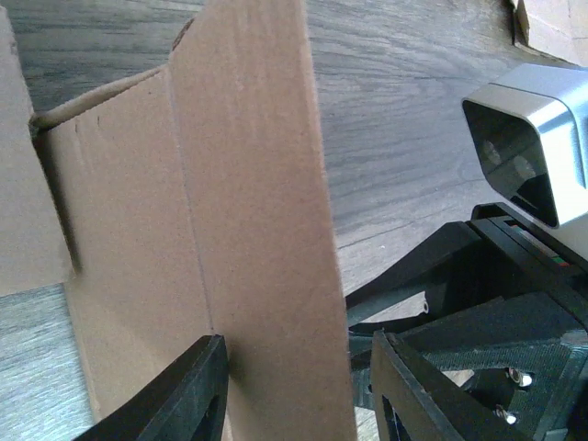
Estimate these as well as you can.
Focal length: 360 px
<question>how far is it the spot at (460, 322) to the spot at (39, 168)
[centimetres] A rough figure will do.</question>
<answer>16cm.</answer>
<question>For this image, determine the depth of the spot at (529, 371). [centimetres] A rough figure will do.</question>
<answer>11cm.</answer>
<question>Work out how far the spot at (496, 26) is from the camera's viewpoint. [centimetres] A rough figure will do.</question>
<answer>41cm.</answer>
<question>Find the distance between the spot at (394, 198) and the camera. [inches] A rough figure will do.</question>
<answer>12in.</answer>
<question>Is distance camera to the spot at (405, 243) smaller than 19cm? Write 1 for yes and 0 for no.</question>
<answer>0</answer>
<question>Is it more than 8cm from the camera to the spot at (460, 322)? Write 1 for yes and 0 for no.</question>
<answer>1</answer>
